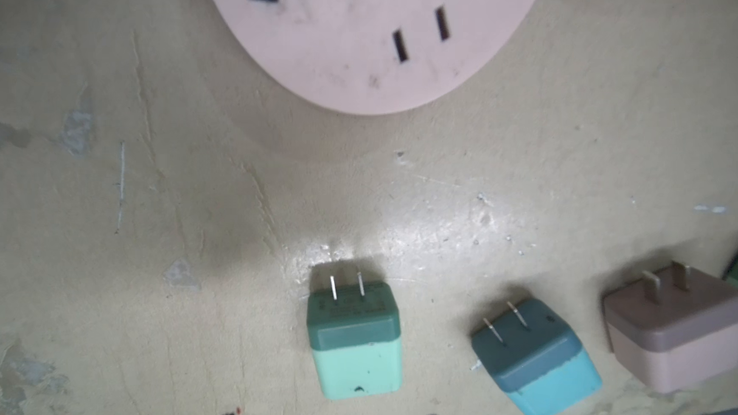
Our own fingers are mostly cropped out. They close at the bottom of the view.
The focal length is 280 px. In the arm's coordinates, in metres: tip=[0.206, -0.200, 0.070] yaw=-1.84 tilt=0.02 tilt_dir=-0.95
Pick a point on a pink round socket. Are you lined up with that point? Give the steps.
Pink round socket: at (358, 48)
Going straight down, the gripper lands at: (326, 328)
Error right in the image ~ 0.010 m
Error up in the image ~ 0.097 m
Image right, in the arm's axes = (cos(yaw), sin(yaw)) = (cos(-1.84), sin(-1.84)) = (-0.266, -0.964)
Image up, in the arm's axes = (-sin(yaw), cos(yaw)) = (0.964, -0.266)
Move = error right * image right + error up * image up = 0.010 * (-0.266, -0.964) + 0.097 * (0.964, -0.266) = (0.091, -0.035) m
Target = tip + move = (0.206, -0.200) + (0.091, -0.035) = (0.297, -0.235) m
Distance to move = sqrt(0.091**2 + (-0.035)**2) = 0.097 m
Lined up (within 0.02 m)? 0.097 >= 0.02, so no
